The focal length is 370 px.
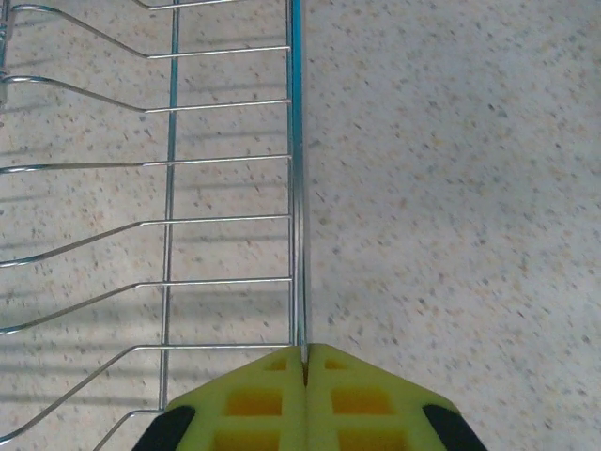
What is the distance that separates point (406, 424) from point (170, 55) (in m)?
0.24

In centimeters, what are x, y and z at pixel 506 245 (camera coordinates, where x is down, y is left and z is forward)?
(0.8, -10.4, 18.5)

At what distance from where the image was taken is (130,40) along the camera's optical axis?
23.5 centimetres

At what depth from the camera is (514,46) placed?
0.651ft

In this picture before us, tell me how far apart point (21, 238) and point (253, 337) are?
161 millimetres

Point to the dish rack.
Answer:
(298,188)

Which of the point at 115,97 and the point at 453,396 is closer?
the point at 453,396

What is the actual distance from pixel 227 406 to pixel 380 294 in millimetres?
136

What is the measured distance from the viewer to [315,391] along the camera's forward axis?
0.07 meters

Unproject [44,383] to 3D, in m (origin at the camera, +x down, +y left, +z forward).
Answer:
(0.090, 0.150, 0.212)

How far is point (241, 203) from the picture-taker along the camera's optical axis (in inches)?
8.24

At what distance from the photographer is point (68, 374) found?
0.21 meters

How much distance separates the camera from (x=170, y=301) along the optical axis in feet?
0.68

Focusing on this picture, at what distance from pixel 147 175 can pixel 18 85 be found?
11.9cm

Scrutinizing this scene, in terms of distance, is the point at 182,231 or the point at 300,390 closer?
the point at 300,390

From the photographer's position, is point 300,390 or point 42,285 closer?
point 300,390

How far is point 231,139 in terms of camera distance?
215mm

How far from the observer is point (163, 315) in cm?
20.5
